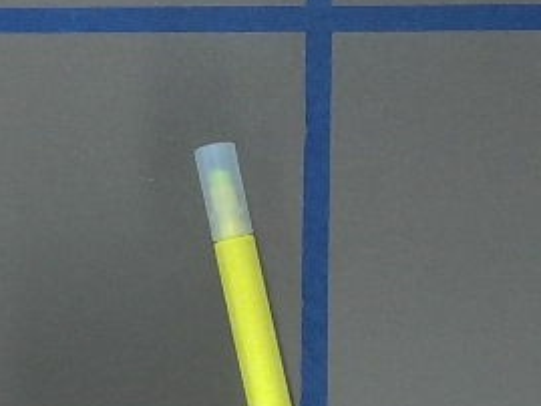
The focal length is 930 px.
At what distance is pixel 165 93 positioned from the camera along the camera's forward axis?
0.36 m

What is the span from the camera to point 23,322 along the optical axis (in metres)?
0.36

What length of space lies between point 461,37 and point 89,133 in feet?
0.48

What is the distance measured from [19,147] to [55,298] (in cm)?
6.0

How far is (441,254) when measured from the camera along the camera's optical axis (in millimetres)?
349

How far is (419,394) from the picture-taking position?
347 millimetres

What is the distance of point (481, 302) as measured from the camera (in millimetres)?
347

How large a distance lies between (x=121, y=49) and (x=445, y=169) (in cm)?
13.3

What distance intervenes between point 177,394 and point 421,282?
0.333 feet

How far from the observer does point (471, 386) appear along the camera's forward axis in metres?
0.34

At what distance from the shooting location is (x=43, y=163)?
36.2cm

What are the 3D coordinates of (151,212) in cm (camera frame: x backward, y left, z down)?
(-35.8, 4.6, 0.3)

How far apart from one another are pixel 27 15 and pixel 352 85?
131mm

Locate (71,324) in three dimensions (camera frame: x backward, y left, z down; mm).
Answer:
(-358, 76, 47)

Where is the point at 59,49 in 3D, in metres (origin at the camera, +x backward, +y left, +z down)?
(-0.364, 0.083, -0.060)

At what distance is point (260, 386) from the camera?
1.123 ft

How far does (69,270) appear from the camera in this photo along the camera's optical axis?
35.9 cm

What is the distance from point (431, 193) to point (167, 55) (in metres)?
0.12
